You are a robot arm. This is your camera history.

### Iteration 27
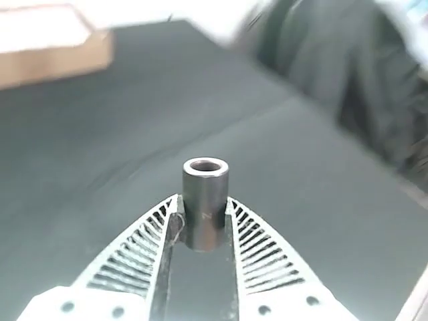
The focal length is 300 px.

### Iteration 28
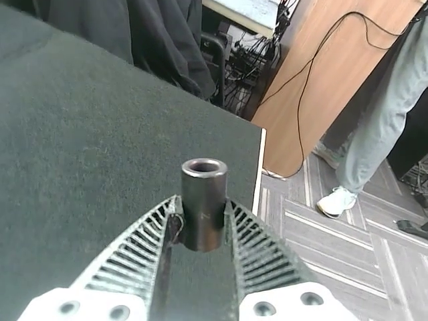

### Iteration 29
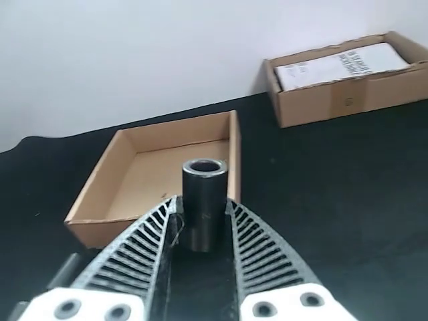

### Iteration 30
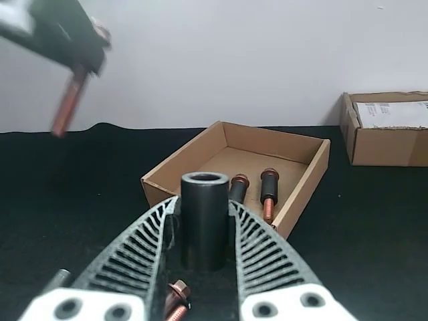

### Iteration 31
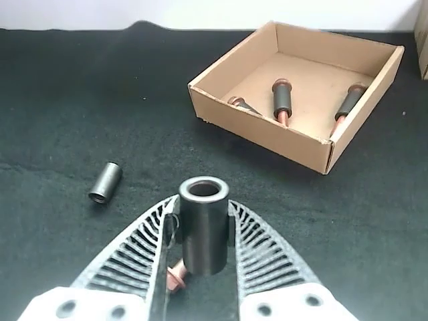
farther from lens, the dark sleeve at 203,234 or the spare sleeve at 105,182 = The spare sleeve.
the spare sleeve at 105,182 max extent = 4.2 centimetres.
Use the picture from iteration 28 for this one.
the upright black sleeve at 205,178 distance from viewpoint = 11.9 centimetres.
